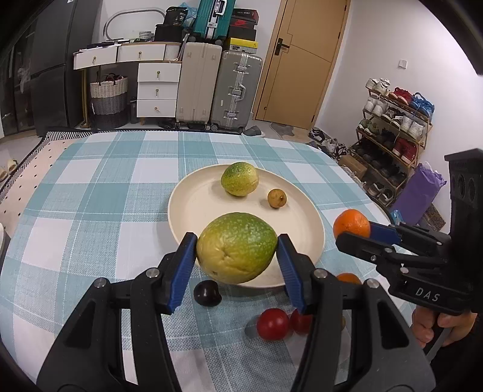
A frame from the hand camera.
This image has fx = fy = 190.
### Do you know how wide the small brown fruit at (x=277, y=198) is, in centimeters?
approximately 2.9 cm

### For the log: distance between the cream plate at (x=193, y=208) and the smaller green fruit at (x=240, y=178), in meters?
approximately 0.077 m

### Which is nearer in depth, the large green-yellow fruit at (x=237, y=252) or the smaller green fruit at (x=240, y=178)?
the large green-yellow fruit

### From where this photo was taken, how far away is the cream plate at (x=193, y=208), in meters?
approximately 0.248 m

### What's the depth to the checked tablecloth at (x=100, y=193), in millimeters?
approximately 224 mm

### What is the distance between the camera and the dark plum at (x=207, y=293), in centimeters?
approximately 15.0 cm

